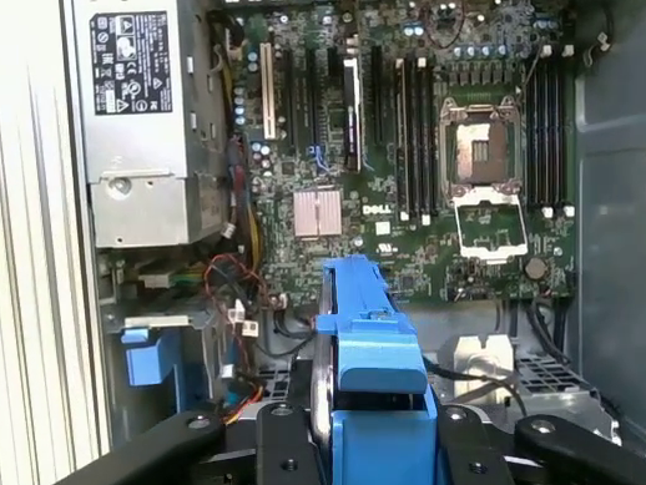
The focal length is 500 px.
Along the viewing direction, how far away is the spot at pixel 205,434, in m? 0.101
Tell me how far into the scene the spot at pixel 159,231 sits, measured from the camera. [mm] 329
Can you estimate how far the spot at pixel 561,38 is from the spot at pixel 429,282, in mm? 266
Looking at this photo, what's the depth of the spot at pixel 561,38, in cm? 46.5
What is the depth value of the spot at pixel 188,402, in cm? 40.5
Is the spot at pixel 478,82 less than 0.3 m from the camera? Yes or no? No
